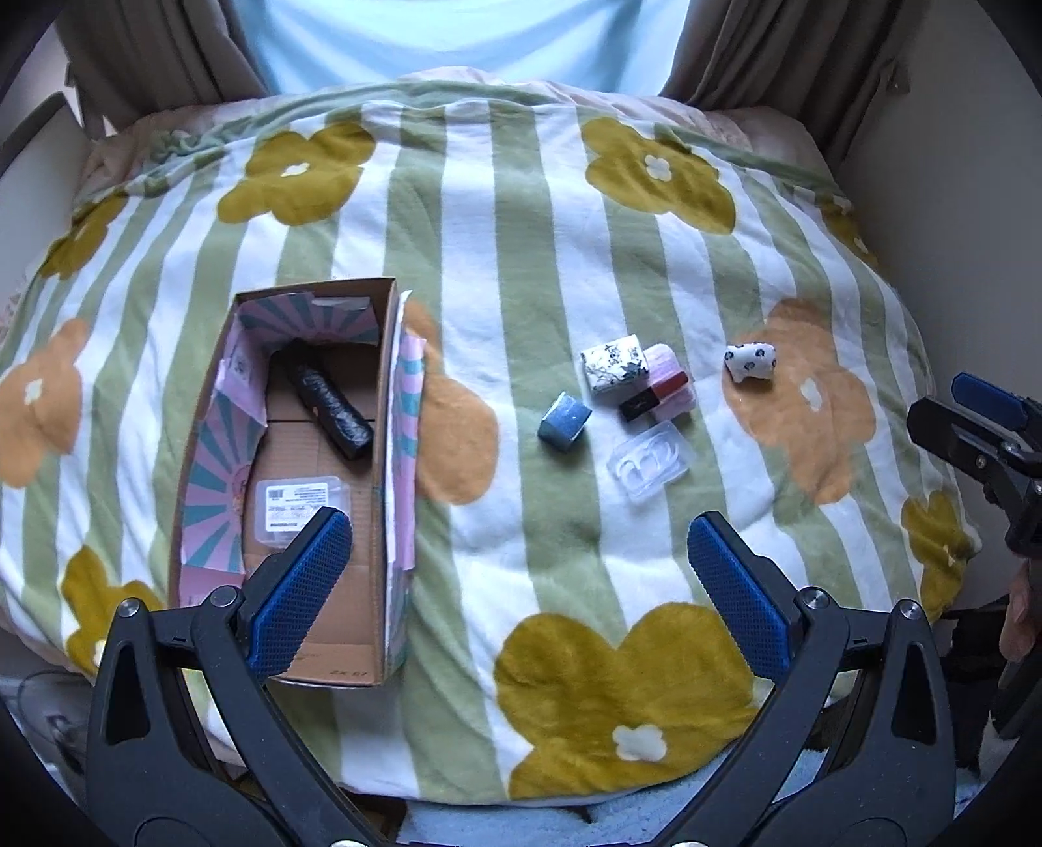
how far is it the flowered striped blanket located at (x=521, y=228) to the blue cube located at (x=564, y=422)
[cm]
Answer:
26.5
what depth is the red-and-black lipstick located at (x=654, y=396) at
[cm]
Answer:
41.0
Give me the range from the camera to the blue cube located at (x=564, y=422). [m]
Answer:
0.386
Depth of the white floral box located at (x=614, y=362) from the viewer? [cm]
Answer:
42.1
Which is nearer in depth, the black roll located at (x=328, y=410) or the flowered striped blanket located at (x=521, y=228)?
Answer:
black roll
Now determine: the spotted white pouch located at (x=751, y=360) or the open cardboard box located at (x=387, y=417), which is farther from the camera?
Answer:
spotted white pouch
